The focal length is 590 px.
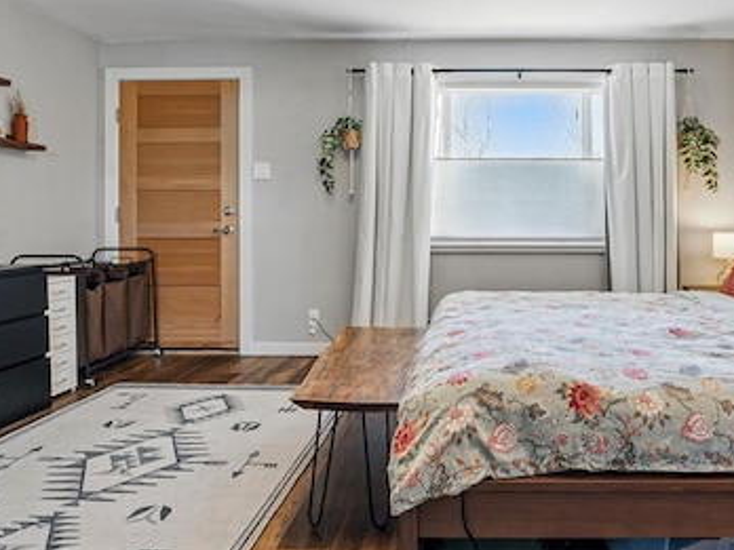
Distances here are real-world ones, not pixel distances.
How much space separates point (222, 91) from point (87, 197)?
48.8 inches

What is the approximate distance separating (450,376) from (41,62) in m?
3.85

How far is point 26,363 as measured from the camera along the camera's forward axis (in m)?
3.47

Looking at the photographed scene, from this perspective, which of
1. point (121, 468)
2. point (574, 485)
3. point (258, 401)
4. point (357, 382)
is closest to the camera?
point (574, 485)

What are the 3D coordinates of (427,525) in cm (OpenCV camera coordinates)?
(17, 65, 161)

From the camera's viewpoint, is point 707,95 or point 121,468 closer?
point 121,468

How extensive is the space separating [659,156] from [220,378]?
3.30 meters

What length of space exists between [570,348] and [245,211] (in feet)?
10.5

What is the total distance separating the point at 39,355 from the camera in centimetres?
355

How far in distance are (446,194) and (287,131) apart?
1.26 metres

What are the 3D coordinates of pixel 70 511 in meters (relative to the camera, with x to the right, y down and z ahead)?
(-1.01, 0.82, 2.37)

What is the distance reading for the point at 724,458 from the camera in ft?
4.70

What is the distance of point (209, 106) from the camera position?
4.57m

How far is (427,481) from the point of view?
1524 mm

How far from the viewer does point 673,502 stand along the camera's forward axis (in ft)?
4.89

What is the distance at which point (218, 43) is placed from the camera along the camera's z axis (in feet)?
14.8

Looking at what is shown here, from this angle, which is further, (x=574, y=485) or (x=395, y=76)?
(x=395, y=76)

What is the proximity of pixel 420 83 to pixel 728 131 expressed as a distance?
228cm

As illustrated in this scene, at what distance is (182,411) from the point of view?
3.39 meters

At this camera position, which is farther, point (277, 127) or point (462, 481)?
point (277, 127)

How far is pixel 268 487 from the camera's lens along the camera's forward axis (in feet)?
8.07

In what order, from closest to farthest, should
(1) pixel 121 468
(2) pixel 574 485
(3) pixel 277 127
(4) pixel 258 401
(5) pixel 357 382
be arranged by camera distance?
(2) pixel 574 485, (5) pixel 357 382, (1) pixel 121 468, (4) pixel 258 401, (3) pixel 277 127

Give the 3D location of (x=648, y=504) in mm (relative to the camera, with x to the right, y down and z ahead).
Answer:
(740, 599, 1502)
